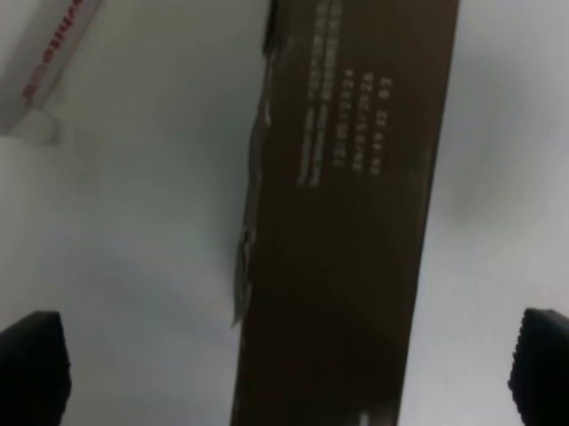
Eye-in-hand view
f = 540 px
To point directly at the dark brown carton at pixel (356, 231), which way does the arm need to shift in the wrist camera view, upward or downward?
It's up.

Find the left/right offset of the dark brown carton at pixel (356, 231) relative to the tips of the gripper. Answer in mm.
Best guess: 10 mm to the right.

